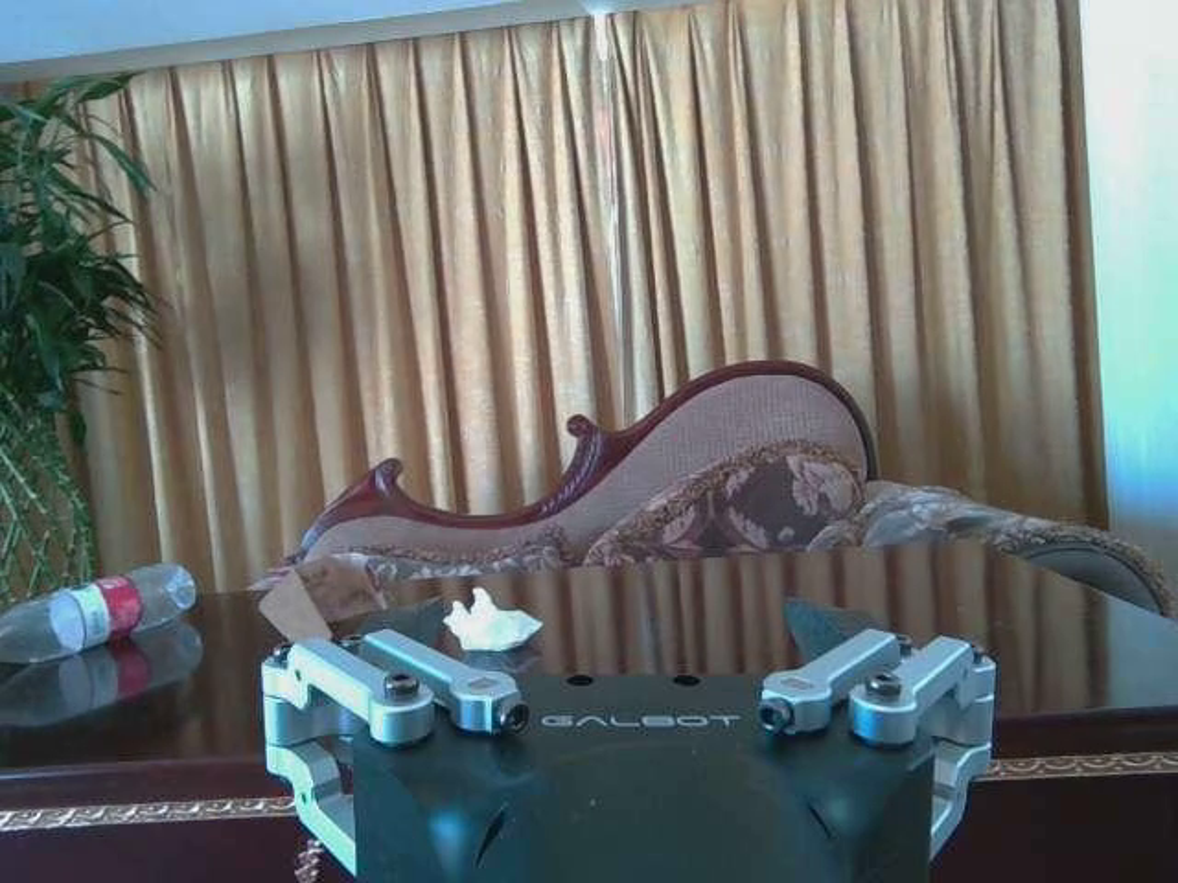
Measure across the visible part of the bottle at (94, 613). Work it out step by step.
True span ~ 6.1 cm
Opposite edges: (85, 585), (104, 643)
Apparent span = sqrt((104 - 85)**2 + (643 - 585)**2) = 61 px
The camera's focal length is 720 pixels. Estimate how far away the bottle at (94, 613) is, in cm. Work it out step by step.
Depth = focal length * true span / apparent span = 720 * 6.1 / 61 = 72.0 cm
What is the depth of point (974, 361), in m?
2.52
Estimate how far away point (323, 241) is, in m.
2.61
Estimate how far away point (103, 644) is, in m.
0.72
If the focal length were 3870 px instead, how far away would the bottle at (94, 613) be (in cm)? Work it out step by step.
Depth = focal length * true span / apparent span = 3870 * 6.1 / 61 = 387.0 cm
